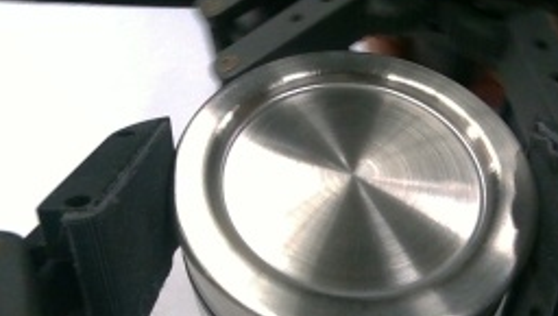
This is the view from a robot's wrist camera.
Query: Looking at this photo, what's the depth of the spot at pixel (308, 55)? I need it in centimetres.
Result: 11.4 centimetres
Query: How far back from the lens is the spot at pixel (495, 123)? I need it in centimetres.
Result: 10.1 centimetres
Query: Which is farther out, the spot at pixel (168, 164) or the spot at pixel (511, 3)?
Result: the spot at pixel (511, 3)
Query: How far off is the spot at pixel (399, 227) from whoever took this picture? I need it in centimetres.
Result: 8.8 centimetres
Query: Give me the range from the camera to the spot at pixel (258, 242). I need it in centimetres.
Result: 8.8 centimetres
